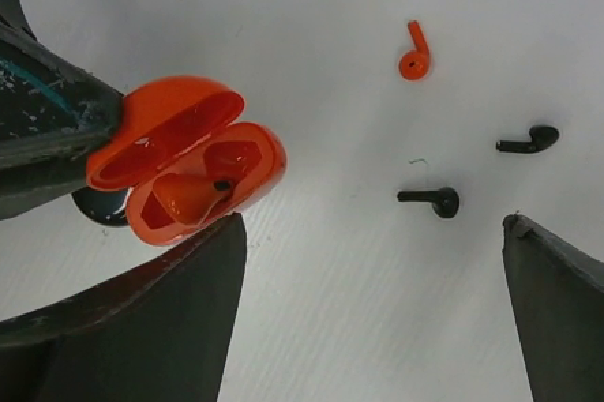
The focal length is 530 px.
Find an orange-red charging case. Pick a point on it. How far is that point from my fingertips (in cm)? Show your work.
Where the fingertips would meet: at (373, 225), depth ~ 14.9 cm
Orange-red charging case: at (194, 164), depth ~ 14.8 cm
Ahead = object depth - fingertip depth = 14.8 - 14.9 = -0.1 cm
Right of the fingertips ~ -5.0 cm
Down from the fingertips ~ -1.7 cm
Distance = sqrt(ahead**2 + right**2 + down**2) = sqrt((-0.1)**2 + (-5.0)**2 + (-1.7)**2) = 5.3 cm
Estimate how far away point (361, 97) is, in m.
0.289
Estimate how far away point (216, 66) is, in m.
0.293
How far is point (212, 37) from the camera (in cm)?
29.3
